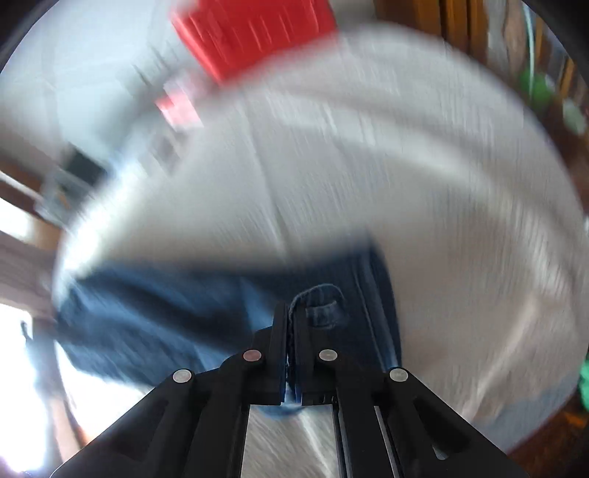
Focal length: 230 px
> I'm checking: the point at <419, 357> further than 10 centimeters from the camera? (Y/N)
Y
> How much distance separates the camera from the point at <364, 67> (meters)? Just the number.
0.288
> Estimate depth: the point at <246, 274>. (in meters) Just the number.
0.244
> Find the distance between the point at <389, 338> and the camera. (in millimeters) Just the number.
178
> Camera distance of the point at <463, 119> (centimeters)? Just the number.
20.3
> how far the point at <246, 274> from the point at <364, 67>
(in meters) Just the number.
0.400
